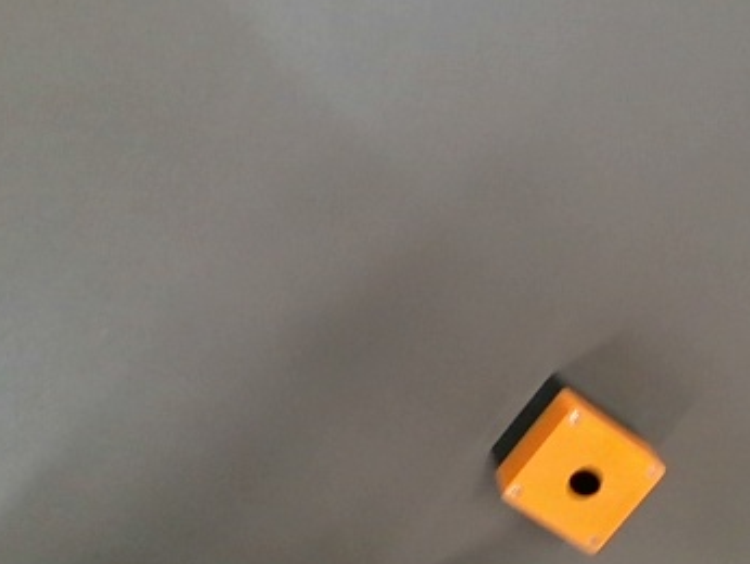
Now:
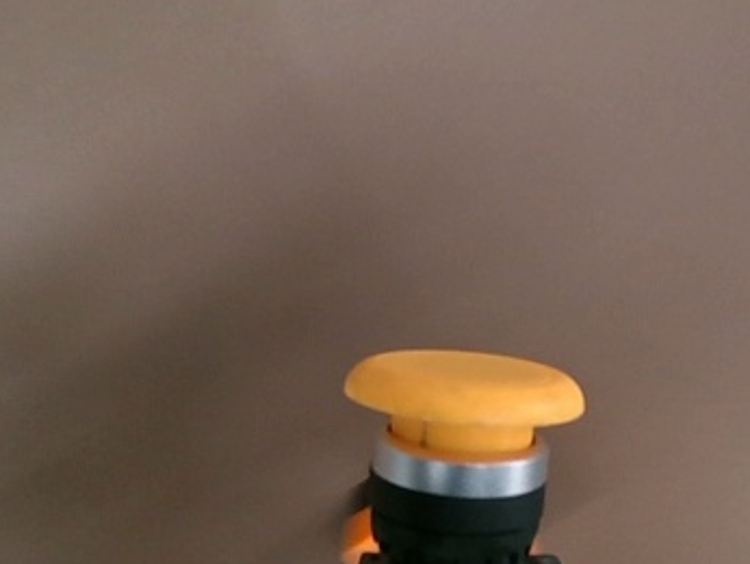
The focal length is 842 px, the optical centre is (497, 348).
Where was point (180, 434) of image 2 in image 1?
[338, 447]
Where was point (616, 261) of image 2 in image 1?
[649, 189]
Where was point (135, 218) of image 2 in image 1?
[254, 277]
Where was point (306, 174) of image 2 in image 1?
[377, 198]
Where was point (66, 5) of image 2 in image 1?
[159, 126]
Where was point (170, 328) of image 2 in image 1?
[305, 360]
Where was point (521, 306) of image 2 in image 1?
[582, 253]
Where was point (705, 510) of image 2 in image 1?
out of view
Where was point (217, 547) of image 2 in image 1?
[394, 537]
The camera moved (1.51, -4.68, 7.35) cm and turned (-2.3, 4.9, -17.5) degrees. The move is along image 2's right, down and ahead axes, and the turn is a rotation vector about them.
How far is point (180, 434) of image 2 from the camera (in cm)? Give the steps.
Match in image 1: (338, 447)
Lens distortion: small
Without the rotation = (338, 447) rotated by (2.3, -4.9, 17.5) degrees = (246, 351)
Disparity in y = 351 - 434 = -83 px
Pixels from centre = 351 - 348 = 3 px
Depth = (focal length * move down - pixels from centre * move ahead) / disparity = (842 * (-4.68) - 3 * 7.35) / (-83) = (-3940.56 - 22.05) / (-83) = -3962.61 / (-83) = 47.7 cm
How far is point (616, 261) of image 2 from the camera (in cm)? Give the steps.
Match in image 1: (649, 189)
Lens distortion: small
Without the rotation = (649, 189) rotated by (2.3, -4.9, 17.5) degrees = (623, 199)
Disparity in y = 199 - 261 = -62 px
Pixels from centre = 199 - 348 = -149 px
Depth = (focal length * move down - pixels from centre * move ahead) / disparity = (842 * (-4.68) - (-149) * 7.35) / (-62) = (-3940.56 - (-1095.15)) / (-62) = -2845.41 / (-62) = 45.9 cm
